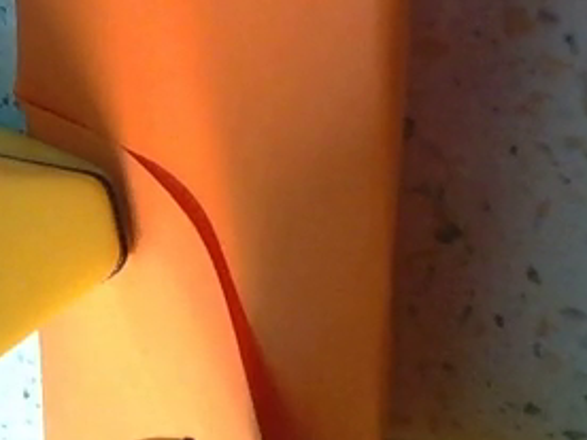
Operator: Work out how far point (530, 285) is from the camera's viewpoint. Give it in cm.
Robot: 8.1 cm
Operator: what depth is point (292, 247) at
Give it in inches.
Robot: 3.9 in
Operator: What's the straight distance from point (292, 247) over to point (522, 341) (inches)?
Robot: 1.1 in
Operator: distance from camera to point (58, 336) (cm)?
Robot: 15.4 cm
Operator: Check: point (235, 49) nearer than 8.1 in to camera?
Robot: yes
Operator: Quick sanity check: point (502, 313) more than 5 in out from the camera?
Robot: no
